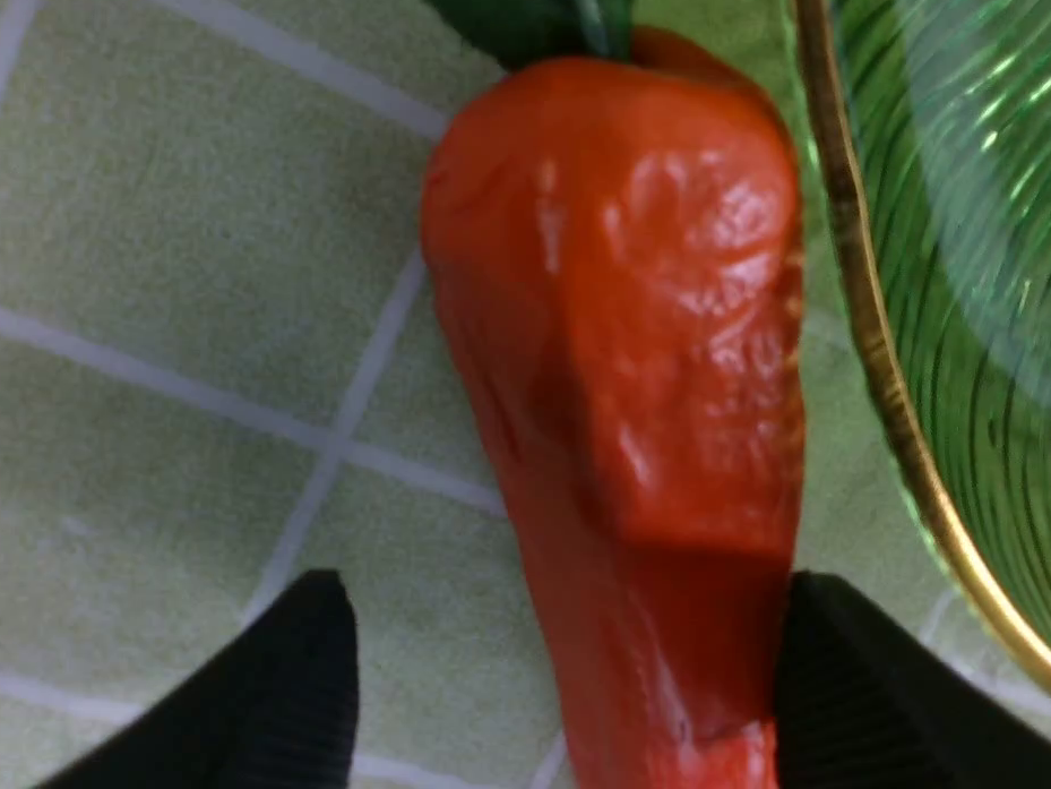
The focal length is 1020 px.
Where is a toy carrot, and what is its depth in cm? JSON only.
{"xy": [623, 312], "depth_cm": 9.2}
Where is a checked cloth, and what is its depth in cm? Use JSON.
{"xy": [103, 257], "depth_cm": 11.2}
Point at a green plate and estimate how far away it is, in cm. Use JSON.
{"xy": [873, 336], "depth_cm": 10.3}
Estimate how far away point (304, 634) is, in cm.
9.8
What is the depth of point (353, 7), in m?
0.114
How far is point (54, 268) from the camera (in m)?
0.111
